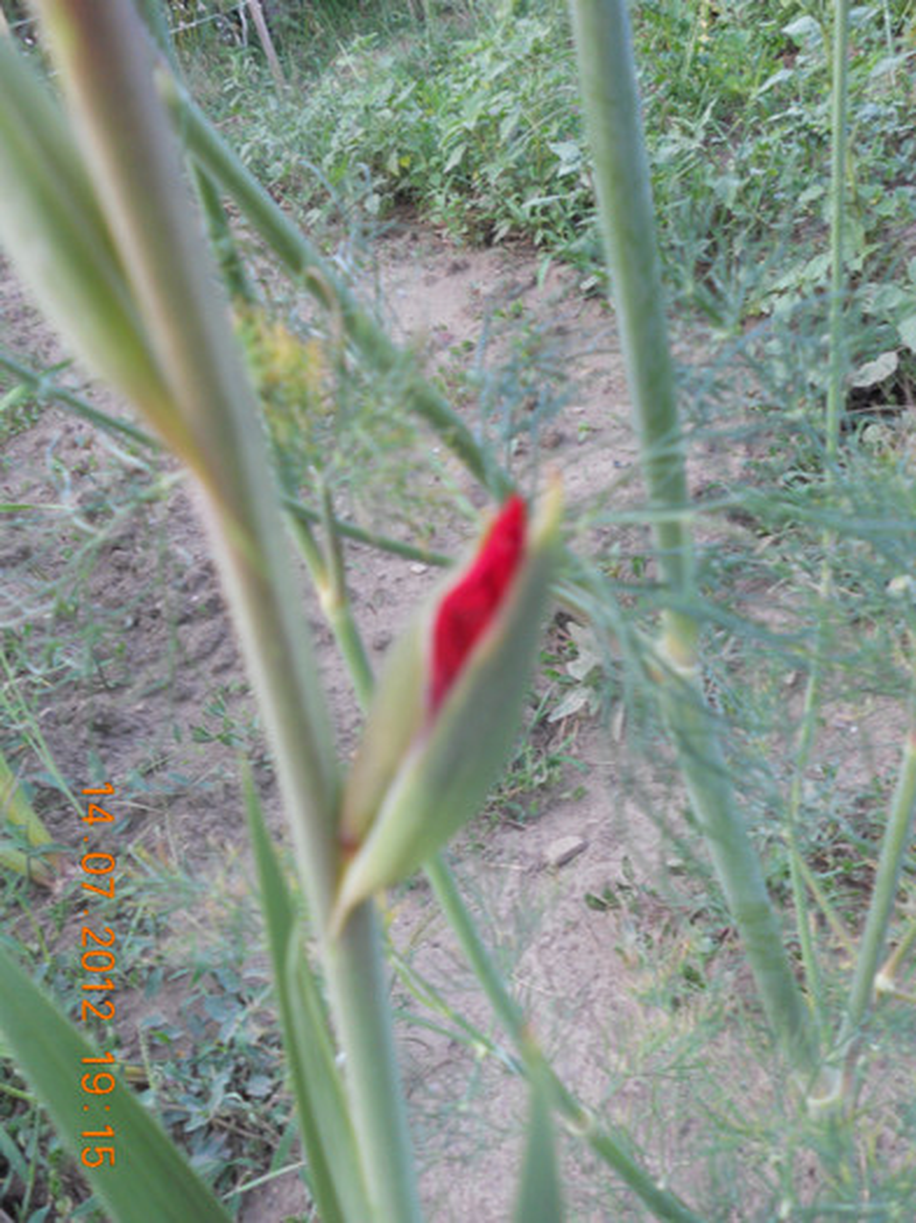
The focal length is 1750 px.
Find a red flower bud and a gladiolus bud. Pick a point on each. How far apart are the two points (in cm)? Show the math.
Red flower bud: pixel (476, 597), depth ≈ 20.9 cm
Gladiolus bud: pixel (446, 707), depth ≈ 21.0 cm
Difference in the image plane ≈ 1.4 cm
Depth difference = 21.0 - 20.9 = 0.1 cm
Distance = √(difference in the image plane² + depth difference²) = √(1.4² + 0.1²) = 1.4 cm
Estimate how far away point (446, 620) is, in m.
0.210
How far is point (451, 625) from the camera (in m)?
0.211
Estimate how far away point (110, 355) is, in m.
0.204
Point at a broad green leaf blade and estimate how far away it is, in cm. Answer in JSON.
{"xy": [539, 1163], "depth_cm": 23.4}
